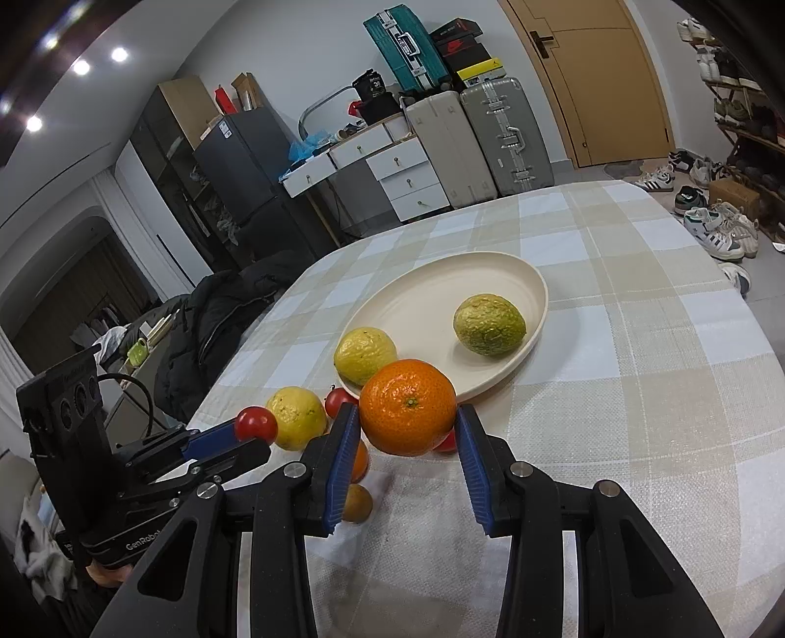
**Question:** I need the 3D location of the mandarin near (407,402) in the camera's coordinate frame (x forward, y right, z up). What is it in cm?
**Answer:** 11.0, 0.0, -2.3

